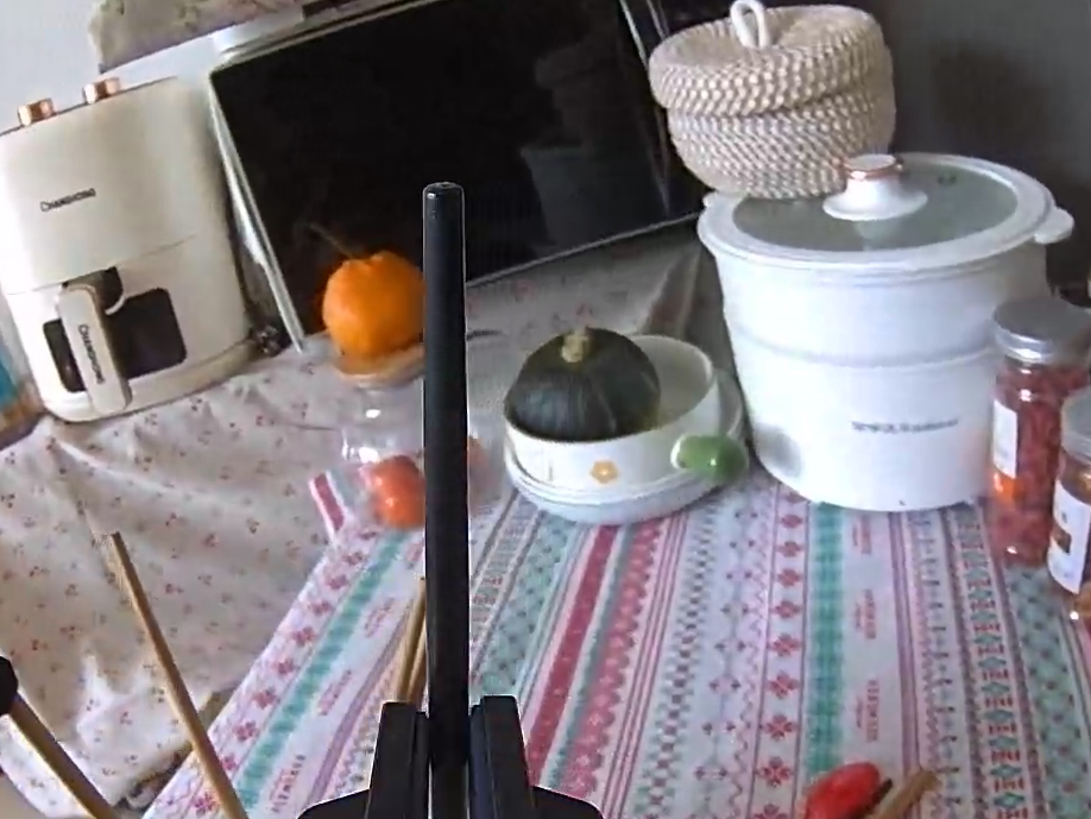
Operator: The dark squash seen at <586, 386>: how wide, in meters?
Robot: about 0.102 meters
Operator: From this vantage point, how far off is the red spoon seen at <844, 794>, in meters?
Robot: about 0.361 meters
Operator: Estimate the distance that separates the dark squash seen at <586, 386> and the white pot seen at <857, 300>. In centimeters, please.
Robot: about 19.7 centimeters
